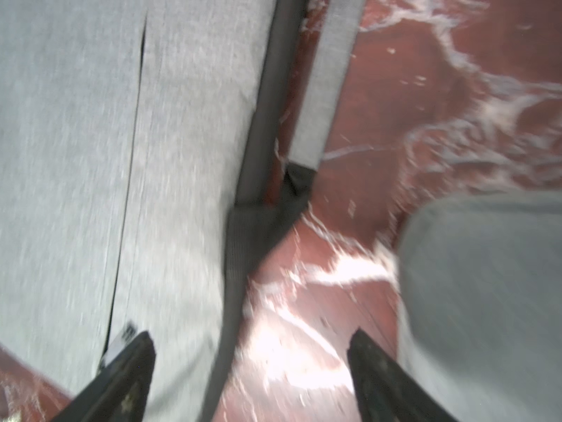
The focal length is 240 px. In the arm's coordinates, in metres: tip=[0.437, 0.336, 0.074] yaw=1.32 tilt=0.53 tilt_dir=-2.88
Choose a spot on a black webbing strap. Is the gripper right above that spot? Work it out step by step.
Black webbing strap: pixel (257, 223)
Spot straight below the gripper: (279, 290)
Gap right in the image ≈ -0.007 m
Gap up in the image ≈ 0.043 m
Image right, in the arm's axes = (cos(yaw), sin(yaw)) = (cos(1.32), sin(1.32)) = (0.248, 0.969)
Image up, in the arm's axes = (-sin(yaw), cos(yaw)) = (-0.969, 0.248)
Move = gap right × image right + gap up × image up = -0.007 × (0.248, 0.969) + 0.043 × (-0.969, 0.248) = (-0.043, 0.004) m
Target = tip + move = (0.437, 0.336) + (-0.043, 0.004) = (0.394, 0.340) m
Length of the move = √((-0.043)² + 0.004²) = 0.043 m
Lined up (within 0.02 m)? 0.043 ≥ 0.02, so no
